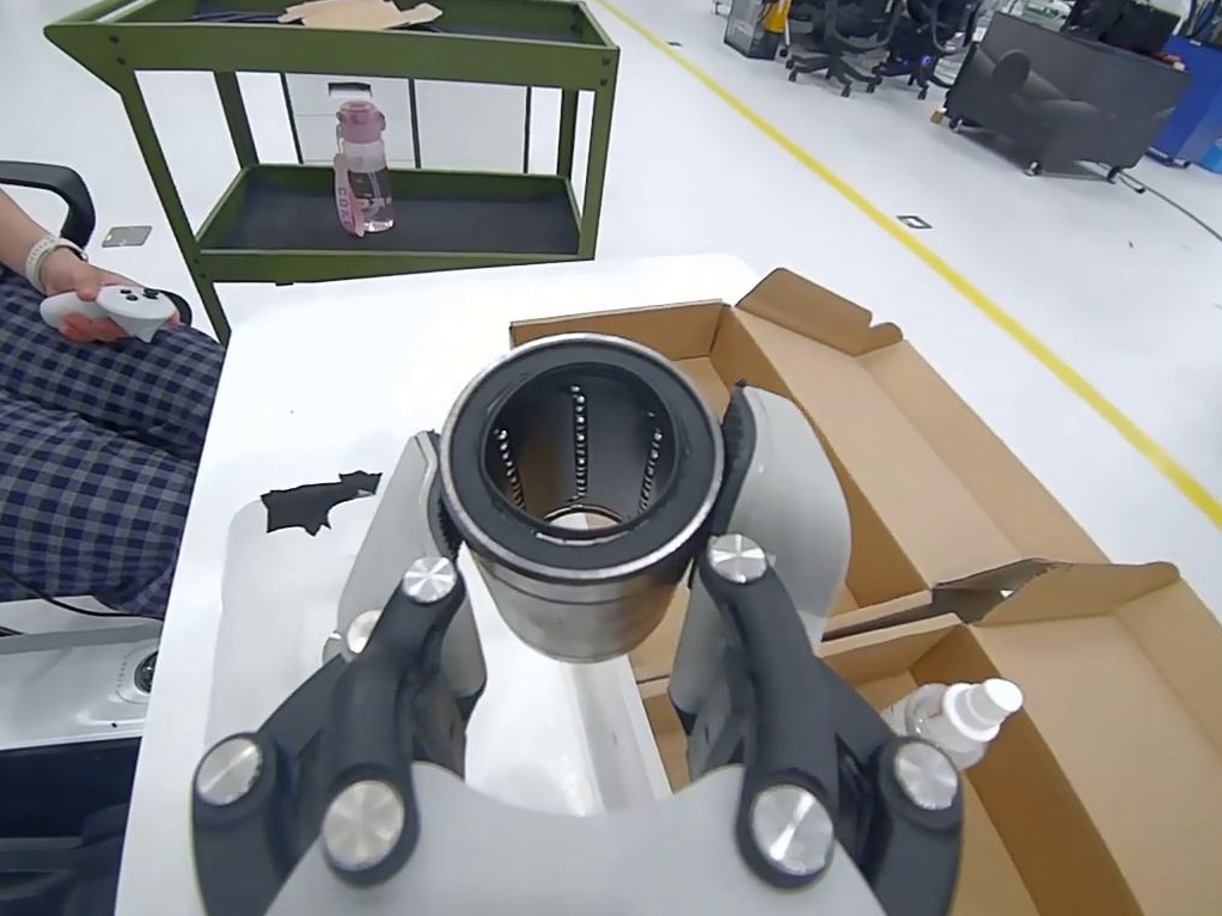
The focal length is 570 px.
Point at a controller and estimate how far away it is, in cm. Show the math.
Pixel: (141, 310)
Edges: (44, 300), (171, 317)
Size in the image = √((171 - 44)² + (317 - 300)²) = 128 px
Physical size ≈ 12.5 cm
Distance from the camera = focal length · physical size / size in the image = 570 · 12.5 / 128 = 55.7 cm
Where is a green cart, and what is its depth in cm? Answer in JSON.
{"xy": [274, 226], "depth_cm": 103.6}
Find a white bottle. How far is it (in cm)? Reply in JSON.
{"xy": [960, 718], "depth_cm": 24.9}
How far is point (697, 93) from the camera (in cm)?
320.1
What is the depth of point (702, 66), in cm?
360.7
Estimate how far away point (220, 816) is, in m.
0.06
